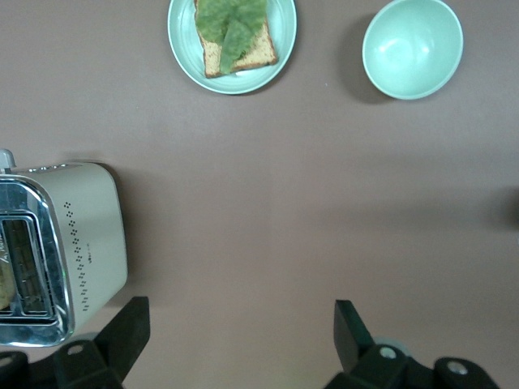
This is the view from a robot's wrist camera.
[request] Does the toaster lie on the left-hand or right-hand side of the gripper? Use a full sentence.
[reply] With the gripper as reference, the toaster sits to the left.
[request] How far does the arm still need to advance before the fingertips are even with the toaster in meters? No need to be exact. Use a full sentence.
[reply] The fingertips would draw level with the toaster after a forward move of 0.25 metres.
